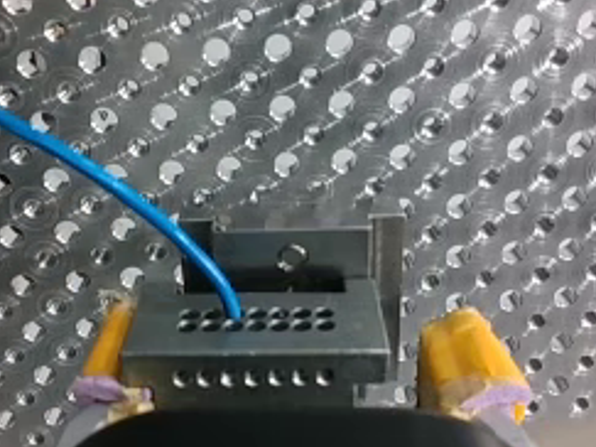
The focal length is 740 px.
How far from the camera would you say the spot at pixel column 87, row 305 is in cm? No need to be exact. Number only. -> 27
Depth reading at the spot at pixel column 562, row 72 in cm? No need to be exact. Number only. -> 24
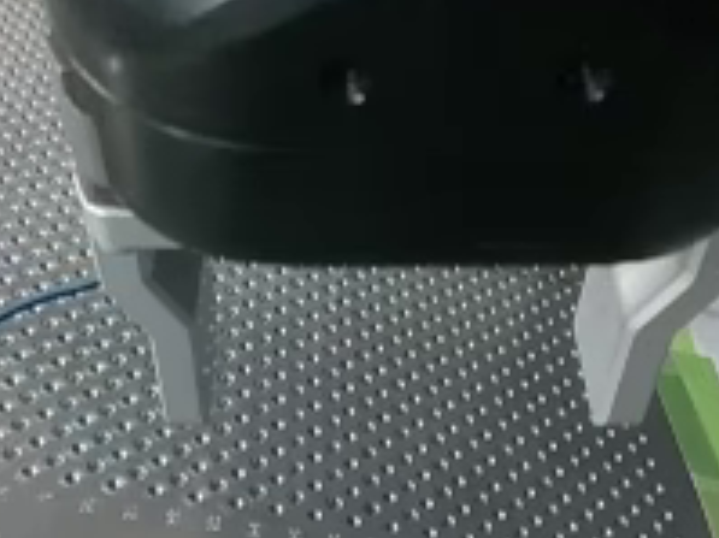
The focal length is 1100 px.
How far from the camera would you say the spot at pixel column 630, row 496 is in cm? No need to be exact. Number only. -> 61
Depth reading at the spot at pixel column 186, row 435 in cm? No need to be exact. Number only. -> 56
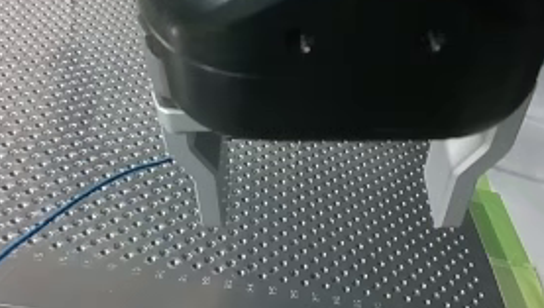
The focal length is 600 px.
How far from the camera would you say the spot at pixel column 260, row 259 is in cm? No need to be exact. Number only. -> 55
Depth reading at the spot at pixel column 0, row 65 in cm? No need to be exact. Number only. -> 71
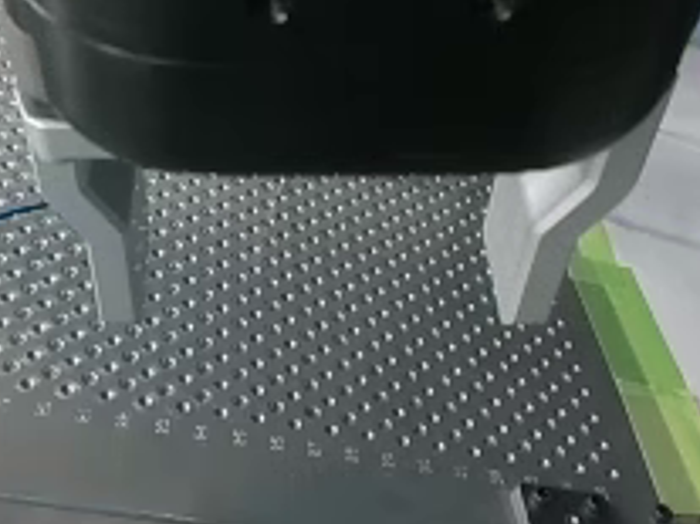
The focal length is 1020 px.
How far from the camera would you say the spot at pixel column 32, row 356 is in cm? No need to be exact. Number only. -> 52
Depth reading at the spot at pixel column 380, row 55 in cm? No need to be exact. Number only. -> 9
